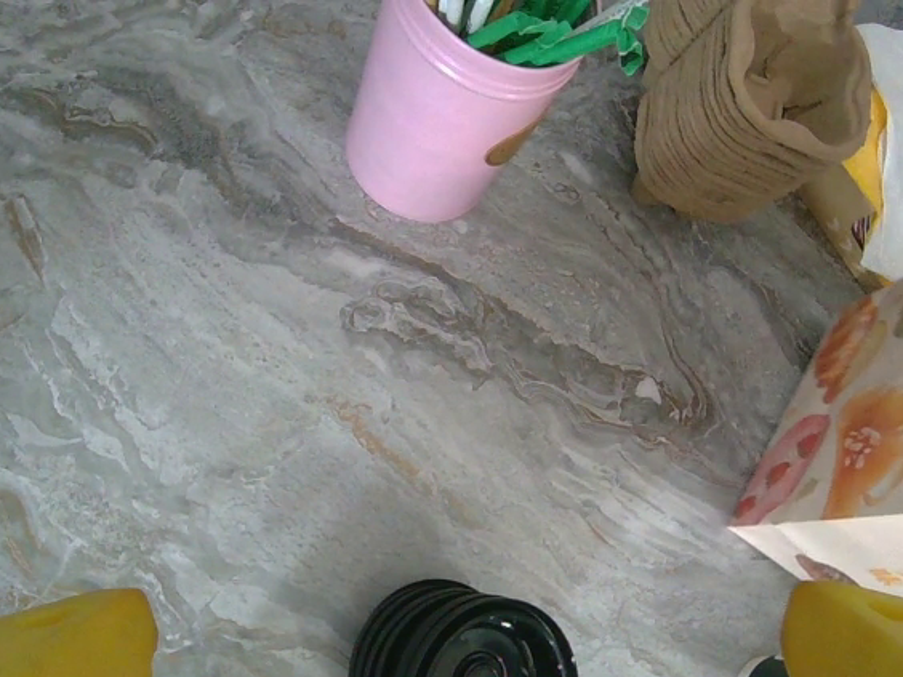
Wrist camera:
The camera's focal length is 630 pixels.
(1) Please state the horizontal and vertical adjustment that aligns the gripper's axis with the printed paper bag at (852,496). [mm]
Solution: 218 to the right; 135 down
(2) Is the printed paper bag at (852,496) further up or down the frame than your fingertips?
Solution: up
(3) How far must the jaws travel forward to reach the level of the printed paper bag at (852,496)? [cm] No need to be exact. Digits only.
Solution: 22
